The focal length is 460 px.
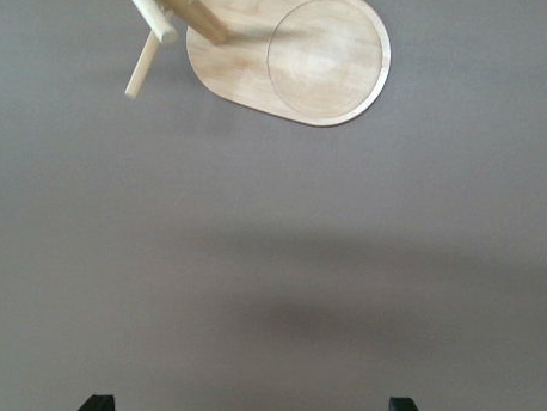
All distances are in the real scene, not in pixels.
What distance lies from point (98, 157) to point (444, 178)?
39.2 centimetres

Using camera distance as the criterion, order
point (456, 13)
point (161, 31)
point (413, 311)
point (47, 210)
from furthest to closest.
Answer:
point (47, 210) → point (413, 311) → point (456, 13) → point (161, 31)

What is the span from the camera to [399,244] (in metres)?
0.503

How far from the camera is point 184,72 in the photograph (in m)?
0.520

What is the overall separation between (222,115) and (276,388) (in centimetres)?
32.8

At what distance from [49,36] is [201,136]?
21.0 centimetres

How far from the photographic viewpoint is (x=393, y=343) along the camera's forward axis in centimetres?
51.8

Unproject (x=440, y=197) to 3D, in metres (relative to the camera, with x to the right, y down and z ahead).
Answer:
(0.177, -0.008, 0.490)

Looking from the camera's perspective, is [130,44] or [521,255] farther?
[130,44]

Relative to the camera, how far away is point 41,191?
1.863 ft

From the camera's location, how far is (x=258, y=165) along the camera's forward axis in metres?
0.519

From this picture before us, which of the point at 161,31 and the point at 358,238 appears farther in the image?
the point at 358,238

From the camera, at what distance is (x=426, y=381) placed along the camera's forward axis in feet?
1.695

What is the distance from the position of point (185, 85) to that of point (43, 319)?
0.349 metres

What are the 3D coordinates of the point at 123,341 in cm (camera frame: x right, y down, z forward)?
(-18.8, 17.0, 57.5)

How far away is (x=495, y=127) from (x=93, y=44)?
0.445 m

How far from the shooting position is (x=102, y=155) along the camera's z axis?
0.549m

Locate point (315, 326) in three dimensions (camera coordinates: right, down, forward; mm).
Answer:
(49, 141, 531)

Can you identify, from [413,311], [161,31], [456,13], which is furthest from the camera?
[413,311]

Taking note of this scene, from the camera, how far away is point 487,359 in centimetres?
50.2

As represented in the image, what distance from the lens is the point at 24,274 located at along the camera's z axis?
58.6cm

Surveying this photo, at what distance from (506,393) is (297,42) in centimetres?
44.9
